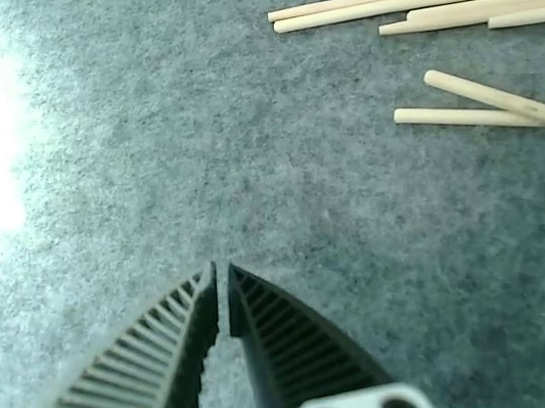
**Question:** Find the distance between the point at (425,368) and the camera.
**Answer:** Approx. 14.7 centimetres

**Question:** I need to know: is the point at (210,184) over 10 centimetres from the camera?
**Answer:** Yes

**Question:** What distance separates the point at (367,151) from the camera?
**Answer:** Approx. 18.0 centimetres

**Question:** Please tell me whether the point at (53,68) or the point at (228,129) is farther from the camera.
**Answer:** The point at (53,68)

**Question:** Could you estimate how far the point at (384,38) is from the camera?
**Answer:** Approx. 19.7 centimetres

